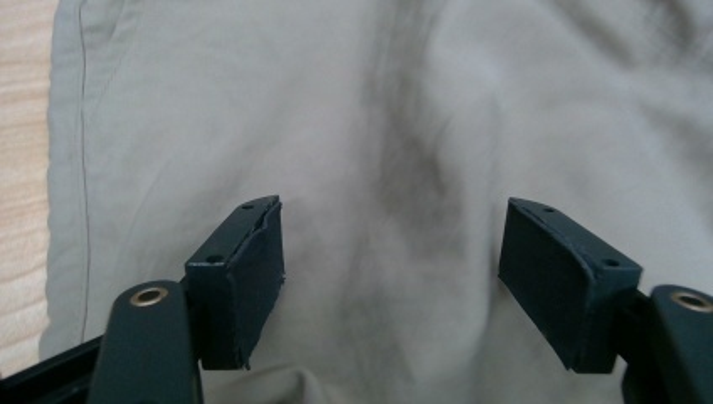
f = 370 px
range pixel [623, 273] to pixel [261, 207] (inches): 3
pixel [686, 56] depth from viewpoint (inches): 7
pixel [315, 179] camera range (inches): 4
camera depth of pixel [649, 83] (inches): 6
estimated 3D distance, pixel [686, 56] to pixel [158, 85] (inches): 9
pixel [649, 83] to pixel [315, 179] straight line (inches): 6
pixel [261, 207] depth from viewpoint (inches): 3
